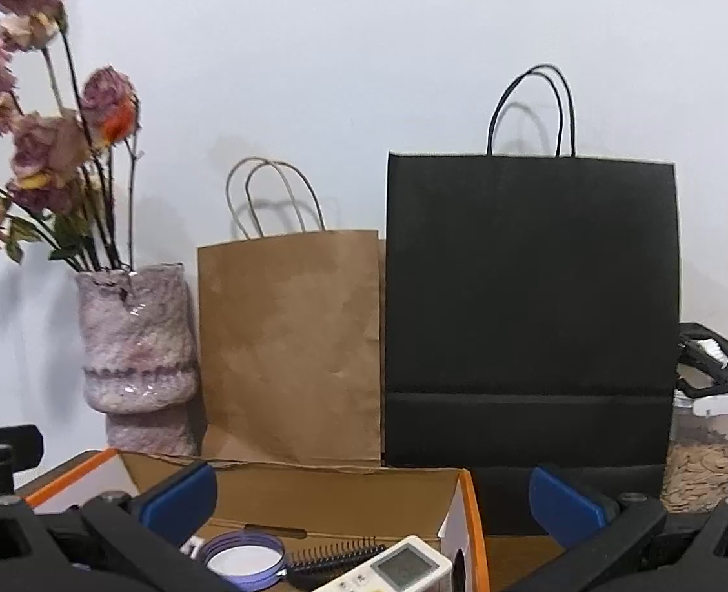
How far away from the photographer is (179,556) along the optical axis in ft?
0.203

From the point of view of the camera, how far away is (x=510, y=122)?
46.5 cm

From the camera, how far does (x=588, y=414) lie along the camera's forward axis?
0.354 meters

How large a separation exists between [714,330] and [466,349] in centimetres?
31.4

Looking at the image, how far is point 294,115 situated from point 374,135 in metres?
0.094

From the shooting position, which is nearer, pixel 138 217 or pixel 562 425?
pixel 562 425

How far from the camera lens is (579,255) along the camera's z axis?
356mm

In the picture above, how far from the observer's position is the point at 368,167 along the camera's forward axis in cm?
49.5

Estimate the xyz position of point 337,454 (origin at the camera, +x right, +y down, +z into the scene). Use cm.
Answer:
(-2.5, 14.7, 43.1)

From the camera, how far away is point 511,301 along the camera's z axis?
1.214 feet

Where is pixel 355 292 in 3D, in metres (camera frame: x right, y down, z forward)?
(-0.007, -0.004, 0.445)

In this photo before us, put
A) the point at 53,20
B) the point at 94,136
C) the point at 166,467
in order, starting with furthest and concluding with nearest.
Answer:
the point at 166,467
the point at 94,136
the point at 53,20

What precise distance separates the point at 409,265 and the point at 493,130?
187 millimetres

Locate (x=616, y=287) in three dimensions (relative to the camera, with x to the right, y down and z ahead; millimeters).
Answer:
(202, -11, 348)

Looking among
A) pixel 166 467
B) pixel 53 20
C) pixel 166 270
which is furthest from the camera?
pixel 166 270

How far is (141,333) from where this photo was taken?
17.26 inches

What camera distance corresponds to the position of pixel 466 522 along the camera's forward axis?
28.6 centimetres

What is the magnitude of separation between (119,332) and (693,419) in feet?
1.796

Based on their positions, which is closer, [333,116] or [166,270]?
[166,270]

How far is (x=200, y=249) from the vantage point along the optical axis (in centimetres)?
50.5

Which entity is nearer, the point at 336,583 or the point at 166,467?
the point at 336,583

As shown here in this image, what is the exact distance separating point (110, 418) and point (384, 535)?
0.313m

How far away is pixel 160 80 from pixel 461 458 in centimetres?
56.4
